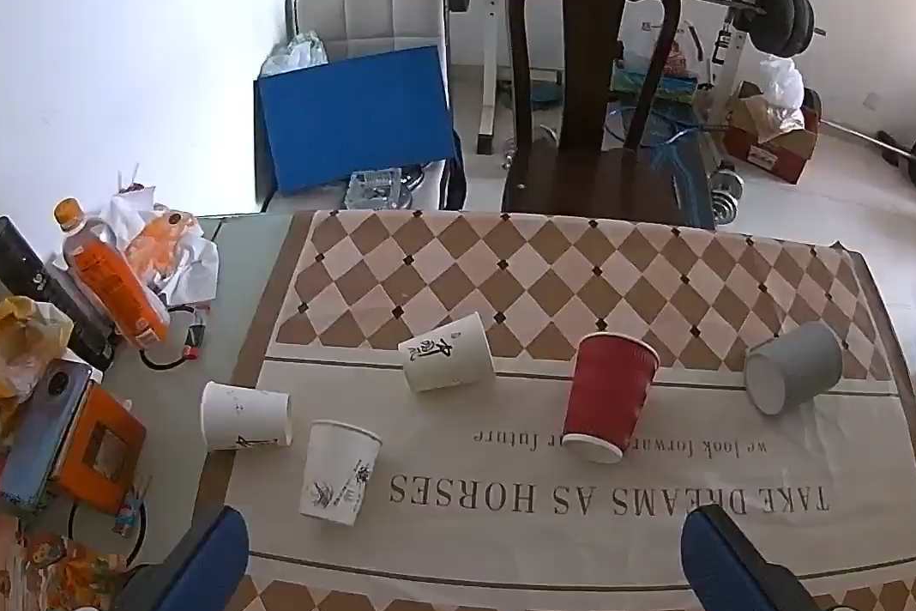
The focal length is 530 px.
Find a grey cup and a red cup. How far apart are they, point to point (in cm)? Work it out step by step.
Grey cup: pixel (795, 365), depth ≈ 48.5 cm
Red cup: pixel (609, 397), depth ≈ 48.6 cm
Difference in the image plane ≈ 22.1 cm
Depth difference = 48.6 − 48.5 = 0.1 cm
Total distance = √(difference in the image plane² + depth difference²) = √(22.1² + 0.1²) = 22.1 cm
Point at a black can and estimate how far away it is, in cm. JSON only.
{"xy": [21, 260], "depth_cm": 42.7}
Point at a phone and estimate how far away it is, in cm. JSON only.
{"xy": [44, 430], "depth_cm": 40.6}
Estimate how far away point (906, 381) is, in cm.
55.1
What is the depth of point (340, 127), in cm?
113.5
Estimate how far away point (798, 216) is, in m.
1.755
